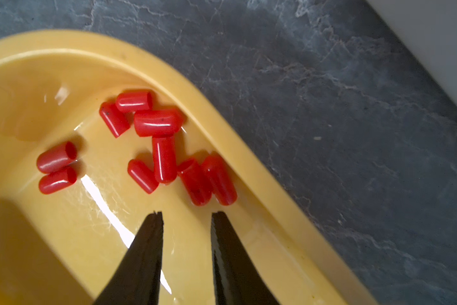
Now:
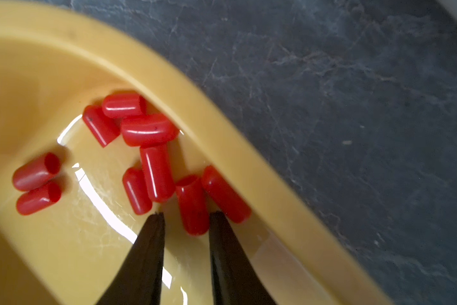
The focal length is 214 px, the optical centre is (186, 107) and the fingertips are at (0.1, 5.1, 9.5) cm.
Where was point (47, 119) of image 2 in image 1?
[68, 114]
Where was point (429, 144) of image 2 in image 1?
[382, 141]
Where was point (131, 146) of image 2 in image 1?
[141, 136]
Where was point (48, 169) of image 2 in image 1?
[68, 155]
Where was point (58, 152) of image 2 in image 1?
[75, 141]
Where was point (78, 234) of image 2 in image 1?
[89, 213]
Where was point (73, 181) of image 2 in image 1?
[87, 166]
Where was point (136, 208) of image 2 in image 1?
[144, 188]
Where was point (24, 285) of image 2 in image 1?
[41, 255]
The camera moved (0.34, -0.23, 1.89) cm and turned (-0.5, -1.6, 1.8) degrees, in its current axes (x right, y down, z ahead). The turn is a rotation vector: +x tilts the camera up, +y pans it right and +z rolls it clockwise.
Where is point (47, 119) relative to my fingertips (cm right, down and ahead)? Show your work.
In image 1: (68, 114)
Lens distortion: small
Without the rotation = (68, 114) rotated by (0.5, 1.6, -1.8) degrees = (76, 116)
Disparity in x = 76 - 47 = 29 px
Pixels from centre = 76 - 186 = -110 px
Depth = (focal length · move right - pixels from centre · move ahead) / disparity = (214 · 0.34 - (-110) · 1.89) / 29 = (72.76 - (-207.9)) / 29 = 280.66 / 29 = 9.7 cm
Right of the camera = (x - centre x) · depth / focal length = (47 - 186) · 9.7 / 214 = -6.3 cm
Down from the camera = (y - centre y) · depth / focal length = (119 - 107) · 9.7 / 214 = 0.5 cm
From the fingertips = (right, down, depth) - fingertips = (-6.3, 0.5, 9.7) - (0.1, 5.1, 9.5) = (-6.4, -4.6, 0.2) cm
Between the fingers? no
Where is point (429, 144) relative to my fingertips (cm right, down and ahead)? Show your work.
In image 1: (382, 141)
Lens distortion: small
Without the rotation = (382, 141) rotated by (0.5, 1.6, -1.8) degrees = (394, 134)
Disparity in x = 394 - 429 = -35 px
Pixels from centre = 394 - 186 = 208 px
Depth = (focal length · move right - pixels from centre · move ahead) / disparity = (214 · 0.34 - 208 · 1.89) / (-35) = (72.76 - 393.12) / (-35) = -320.36 / (-35) = 9.2 cm
Right of the camera = (x - centre x) · depth / focal length = (429 - 186) · 9.2 / 214 = 10.4 cm
Down from the camera = (y - centre y) · depth / focal length = (144 - 107) · 9.2 / 214 = 1.6 cm
From the fingertips = (right, down, depth) - fingertips = (10.4, 1.6, 9.2) - (0.1, 5.1, 9.5) = (10.3, -3.5, -0.3) cm
Between the fingers? no
